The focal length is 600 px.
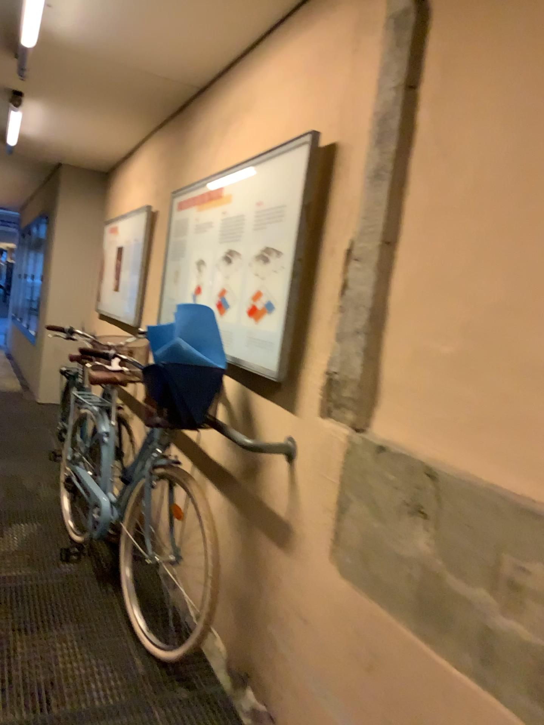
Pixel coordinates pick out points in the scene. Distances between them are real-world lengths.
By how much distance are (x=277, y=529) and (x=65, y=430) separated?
64.5 inches

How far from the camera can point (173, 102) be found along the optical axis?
3.79 metres

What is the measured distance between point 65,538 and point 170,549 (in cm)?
115

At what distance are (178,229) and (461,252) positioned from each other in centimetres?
231

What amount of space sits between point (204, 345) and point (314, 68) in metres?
1.16

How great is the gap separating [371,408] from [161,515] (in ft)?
3.23

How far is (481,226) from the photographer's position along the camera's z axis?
1.47 metres

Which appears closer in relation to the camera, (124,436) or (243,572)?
(243,572)

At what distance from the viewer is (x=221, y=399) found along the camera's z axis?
8.48 feet

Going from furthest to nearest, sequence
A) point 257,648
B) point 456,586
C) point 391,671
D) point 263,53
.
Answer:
point 263,53, point 257,648, point 391,671, point 456,586

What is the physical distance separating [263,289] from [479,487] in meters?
1.24

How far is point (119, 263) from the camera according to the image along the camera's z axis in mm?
4867

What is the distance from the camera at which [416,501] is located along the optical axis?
1.53 m

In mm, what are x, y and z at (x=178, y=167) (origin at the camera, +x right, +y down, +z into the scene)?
(-583, -1182, 3764)

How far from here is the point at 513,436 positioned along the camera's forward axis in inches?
53.1

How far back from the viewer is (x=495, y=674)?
123cm

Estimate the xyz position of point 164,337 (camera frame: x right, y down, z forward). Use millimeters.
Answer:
(-411, -68, 2303)

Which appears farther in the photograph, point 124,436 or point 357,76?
point 124,436

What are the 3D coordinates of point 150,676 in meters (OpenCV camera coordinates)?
(-0.43, 1.14, 2.12)

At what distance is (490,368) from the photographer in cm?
141

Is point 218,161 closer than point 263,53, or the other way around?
point 263,53

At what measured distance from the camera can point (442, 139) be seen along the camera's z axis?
1.63 metres

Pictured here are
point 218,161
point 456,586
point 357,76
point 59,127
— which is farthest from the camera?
point 59,127
